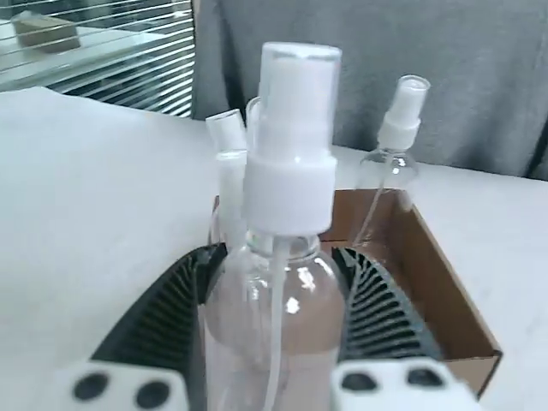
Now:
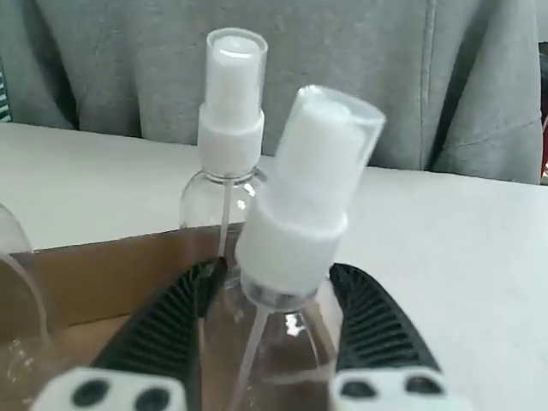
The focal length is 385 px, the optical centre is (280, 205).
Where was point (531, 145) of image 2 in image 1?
out of view
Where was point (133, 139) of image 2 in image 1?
hidden
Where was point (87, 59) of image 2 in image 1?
hidden
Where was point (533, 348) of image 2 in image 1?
out of view
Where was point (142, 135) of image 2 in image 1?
hidden
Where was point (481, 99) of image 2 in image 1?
out of view
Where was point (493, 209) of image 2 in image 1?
out of view
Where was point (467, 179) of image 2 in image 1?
out of view
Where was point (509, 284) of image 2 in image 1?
out of view
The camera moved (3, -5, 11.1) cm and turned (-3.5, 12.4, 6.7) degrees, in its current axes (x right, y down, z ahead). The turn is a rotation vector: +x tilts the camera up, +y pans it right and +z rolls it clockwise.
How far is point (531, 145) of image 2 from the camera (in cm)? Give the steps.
Match in image 1: out of view, so can't triangulate
Depth by eye ≈ 31.7 cm
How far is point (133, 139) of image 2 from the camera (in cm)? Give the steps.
Match in image 1: hidden, so can't triangulate
Depth by eye ≈ 36.6 cm
